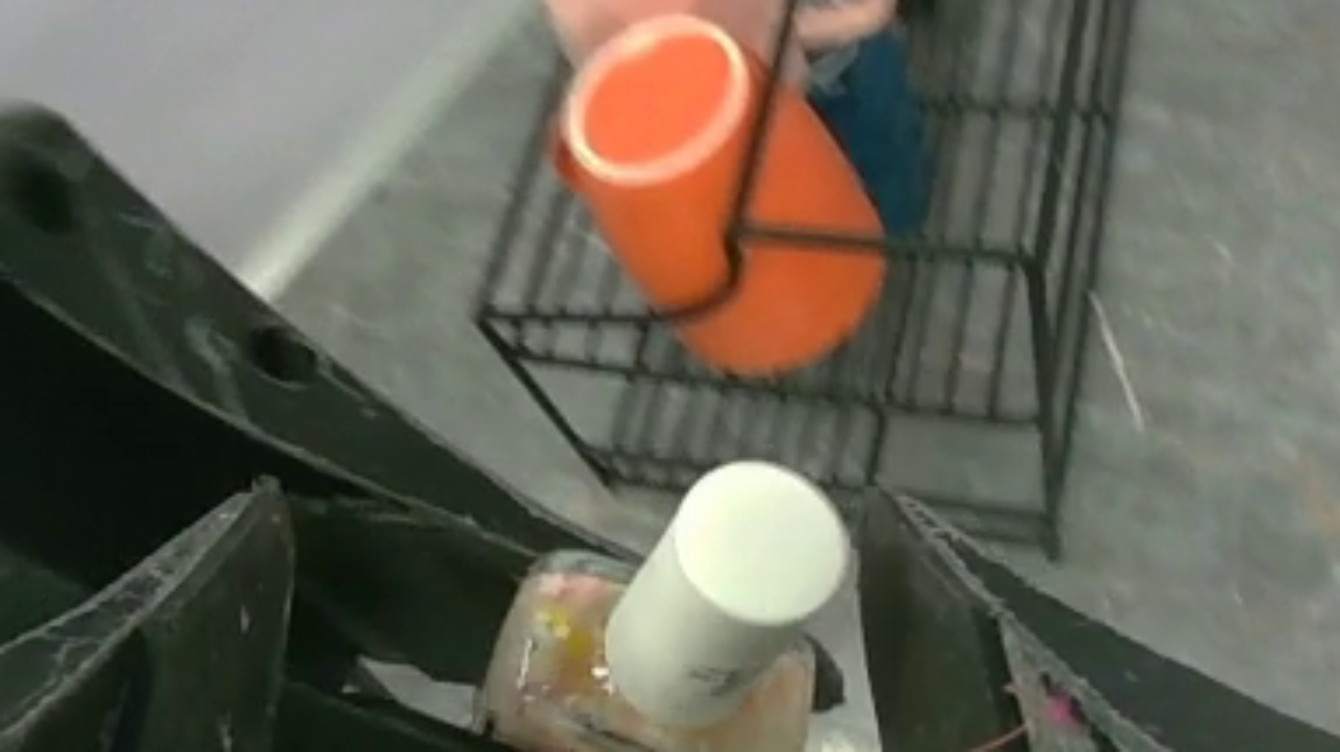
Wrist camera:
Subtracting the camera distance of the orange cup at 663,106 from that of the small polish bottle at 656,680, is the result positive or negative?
negative

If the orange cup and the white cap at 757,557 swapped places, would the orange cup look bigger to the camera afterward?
yes

